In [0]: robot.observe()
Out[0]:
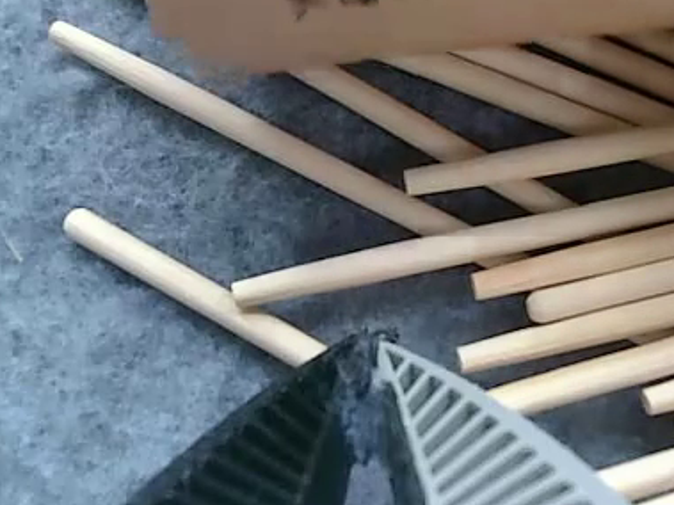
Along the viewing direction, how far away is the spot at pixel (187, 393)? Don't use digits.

Six inches

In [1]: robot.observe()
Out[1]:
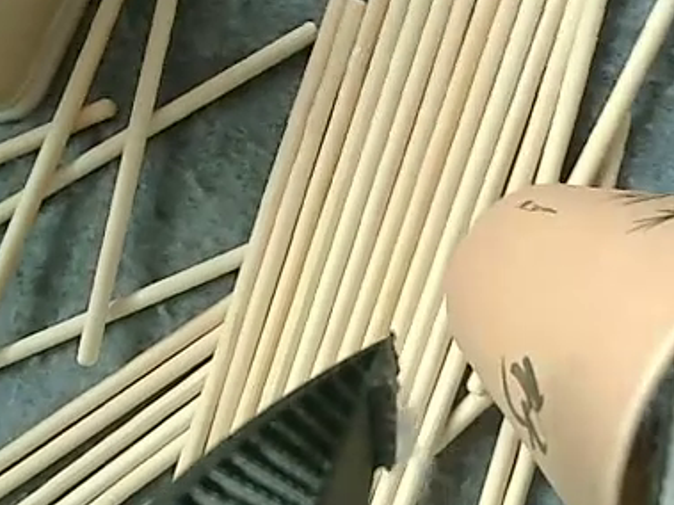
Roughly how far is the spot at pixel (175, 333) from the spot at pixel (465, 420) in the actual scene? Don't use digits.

Three inches

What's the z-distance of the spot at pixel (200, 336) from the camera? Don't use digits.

Nine inches

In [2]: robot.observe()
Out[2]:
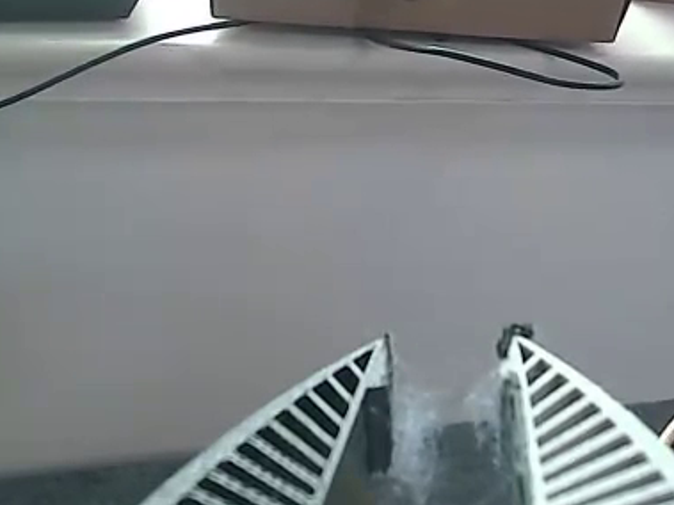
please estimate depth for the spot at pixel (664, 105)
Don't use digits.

Seventeen inches

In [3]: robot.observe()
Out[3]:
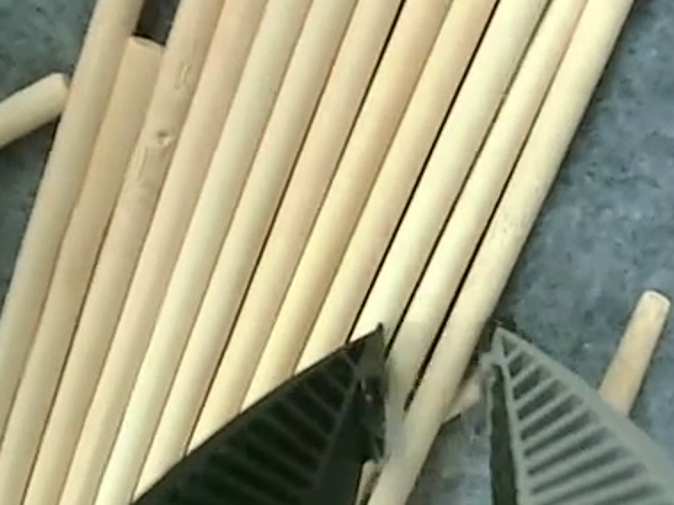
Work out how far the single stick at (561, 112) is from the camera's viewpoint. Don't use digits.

Four inches

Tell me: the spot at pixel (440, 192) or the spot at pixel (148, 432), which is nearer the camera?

The spot at pixel (440, 192)

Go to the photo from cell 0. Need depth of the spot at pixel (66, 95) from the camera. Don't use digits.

Six inches

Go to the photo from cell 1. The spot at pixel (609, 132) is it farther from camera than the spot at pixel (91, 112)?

No

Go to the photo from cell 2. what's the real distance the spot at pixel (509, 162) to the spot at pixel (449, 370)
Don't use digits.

Six inches

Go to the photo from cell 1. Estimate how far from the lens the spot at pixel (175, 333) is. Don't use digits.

Nine inches

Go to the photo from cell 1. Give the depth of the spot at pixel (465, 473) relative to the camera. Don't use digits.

Nine inches

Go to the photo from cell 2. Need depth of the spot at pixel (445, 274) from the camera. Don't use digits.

Eighteen inches

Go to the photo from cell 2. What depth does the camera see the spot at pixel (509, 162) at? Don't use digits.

Seventeen inches

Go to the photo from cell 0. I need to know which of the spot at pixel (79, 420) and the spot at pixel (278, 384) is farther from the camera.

The spot at pixel (79, 420)

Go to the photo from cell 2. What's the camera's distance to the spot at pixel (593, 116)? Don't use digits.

Sixteen inches

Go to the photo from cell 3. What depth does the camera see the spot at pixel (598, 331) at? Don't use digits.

Five inches

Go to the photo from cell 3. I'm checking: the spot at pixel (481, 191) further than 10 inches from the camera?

No

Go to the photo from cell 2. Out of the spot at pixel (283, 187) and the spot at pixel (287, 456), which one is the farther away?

The spot at pixel (283, 187)

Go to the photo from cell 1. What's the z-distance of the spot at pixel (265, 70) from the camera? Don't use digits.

Nine inches

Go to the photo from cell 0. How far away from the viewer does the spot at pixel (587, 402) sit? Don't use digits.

Five inches

